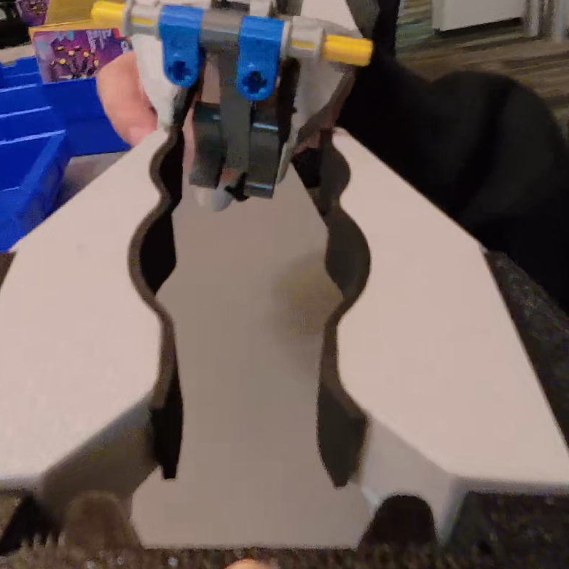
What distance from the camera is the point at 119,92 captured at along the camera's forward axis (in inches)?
8.13

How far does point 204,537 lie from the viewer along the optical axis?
255 mm

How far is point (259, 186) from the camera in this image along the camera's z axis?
148 millimetres

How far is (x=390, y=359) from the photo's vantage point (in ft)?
0.263

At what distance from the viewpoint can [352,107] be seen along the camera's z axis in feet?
0.967
